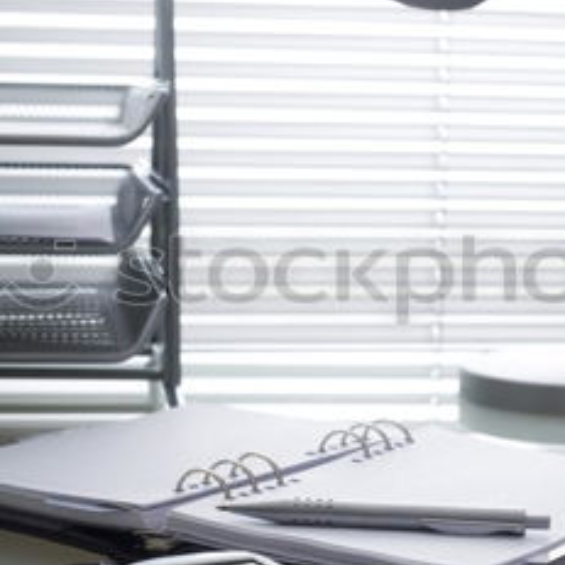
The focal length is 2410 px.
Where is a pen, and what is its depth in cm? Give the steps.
Location: (392, 517)
Edges: (223, 507), (549, 524)
Apparent size = sqrt((549 - 223)^2 + (524 - 507)^2) = 326 px
Real size: about 13.9 cm
Distance = focal length * real size / apparent size = 2410 * 13.9 / 326 = 102.8 cm
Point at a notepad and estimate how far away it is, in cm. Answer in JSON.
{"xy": [448, 485], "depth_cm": 109.7}
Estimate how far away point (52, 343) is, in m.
1.411
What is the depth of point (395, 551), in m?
0.992
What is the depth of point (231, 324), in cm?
196.2
